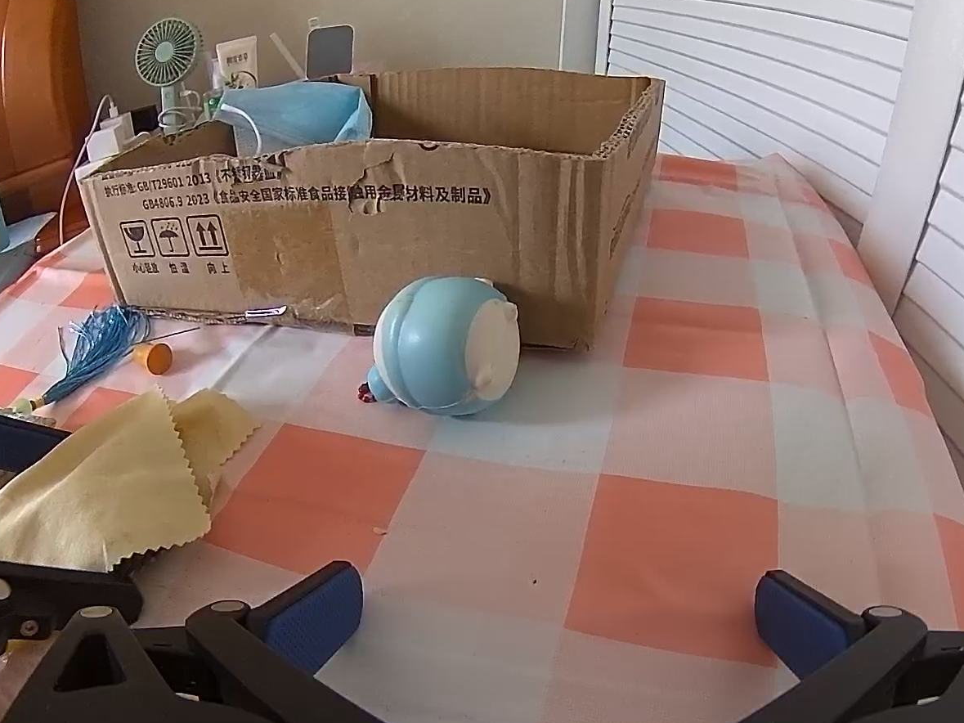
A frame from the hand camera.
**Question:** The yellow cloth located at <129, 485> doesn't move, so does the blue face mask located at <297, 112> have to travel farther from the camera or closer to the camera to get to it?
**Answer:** closer

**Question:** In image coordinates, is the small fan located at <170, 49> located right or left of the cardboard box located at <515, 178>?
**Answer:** left

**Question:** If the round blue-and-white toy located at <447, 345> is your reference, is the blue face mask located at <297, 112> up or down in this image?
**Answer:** up

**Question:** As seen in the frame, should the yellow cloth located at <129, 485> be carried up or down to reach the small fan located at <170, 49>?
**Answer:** up

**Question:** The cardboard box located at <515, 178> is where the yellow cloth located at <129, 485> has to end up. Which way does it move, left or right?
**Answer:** right

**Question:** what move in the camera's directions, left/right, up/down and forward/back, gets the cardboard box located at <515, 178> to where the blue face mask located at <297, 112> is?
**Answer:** 14.8 cm to the left, 11.7 cm up, 13.1 cm forward

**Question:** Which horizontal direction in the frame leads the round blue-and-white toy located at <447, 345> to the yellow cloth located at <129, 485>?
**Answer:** left

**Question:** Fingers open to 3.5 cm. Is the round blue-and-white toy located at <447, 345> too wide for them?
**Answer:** yes

